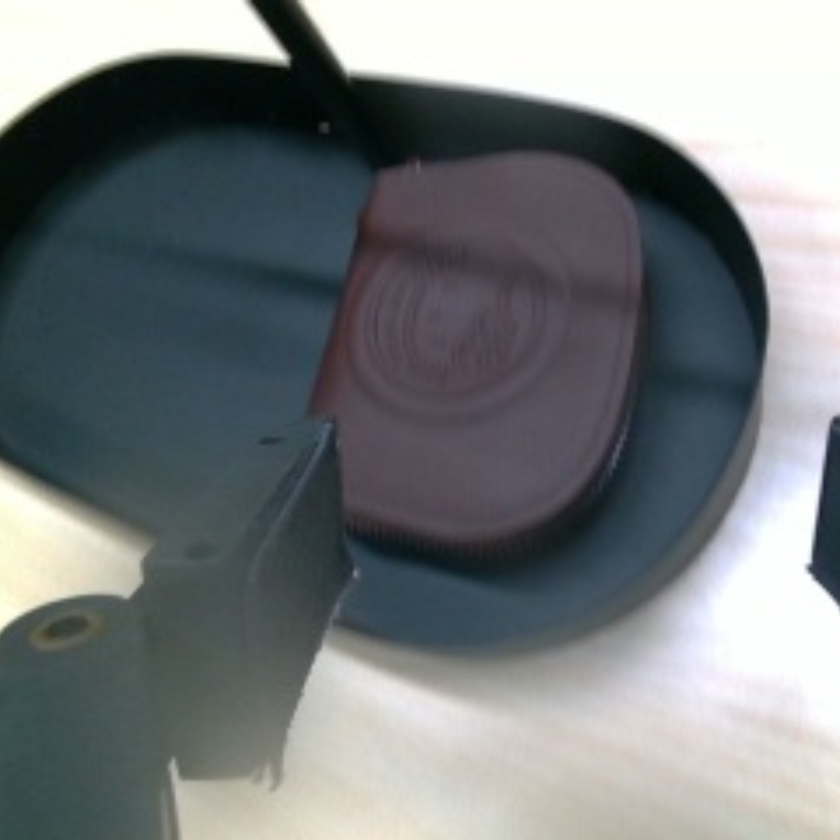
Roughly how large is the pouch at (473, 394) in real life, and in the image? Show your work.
True span ≈ 10.8 cm
Opposite edges: (436, 551), (530, 156)
Apparent span = √((530 − 436)² + (551 − 156)²) = 406 px
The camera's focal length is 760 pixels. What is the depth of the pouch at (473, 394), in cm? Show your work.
Distance from the camera = focal length × true span / apparent span = 760 × 10.8 / 406 = 20.2 cm
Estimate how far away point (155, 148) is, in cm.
29.9
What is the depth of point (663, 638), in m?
0.180
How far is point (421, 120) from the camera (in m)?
0.241
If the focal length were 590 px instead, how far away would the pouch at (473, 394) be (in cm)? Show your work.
Distance from the camera = focal length × true span / apparent span = 590 × 10.8 / 406 = 15.7 cm
